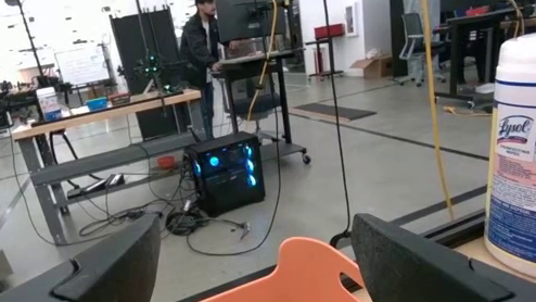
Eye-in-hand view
**In the gripper's frame of reference, is the blue label at [526, 231] up or down from the jaws' axis, and how much?
(A) 8.7 cm down
(B) 8.7 cm up**
A

**Should the end effector go left or right so it's aligned with the blue label at [526, 231]?
(A) right
(B) left**
A

**What's the approach distance from the fingertips to the blue label at [526, 231]?
(A) 21.6 cm
(B) 9.3 cm
(C) 32.9 cm
(D) 14.2 cm**
D

